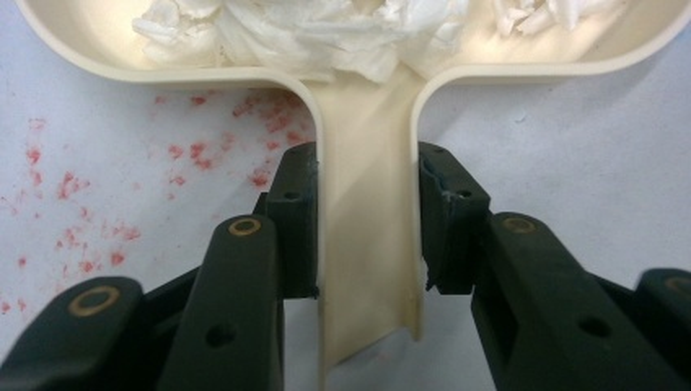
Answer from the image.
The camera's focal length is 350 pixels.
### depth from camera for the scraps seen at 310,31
0.09 m

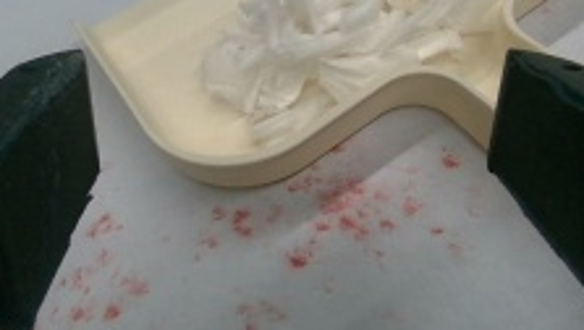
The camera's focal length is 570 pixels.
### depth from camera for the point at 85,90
0.10 m

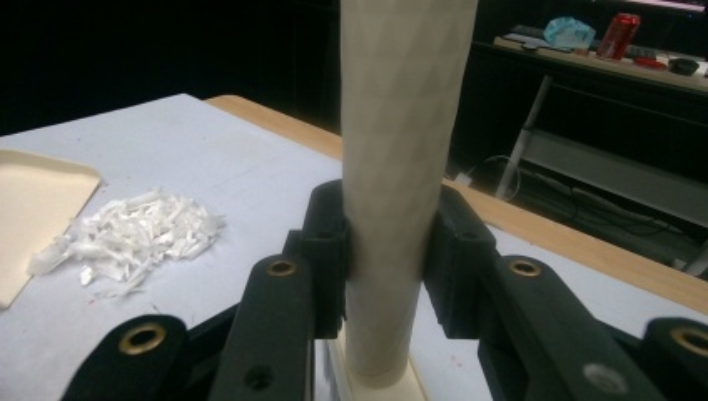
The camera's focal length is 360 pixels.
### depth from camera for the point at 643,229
1.63 m

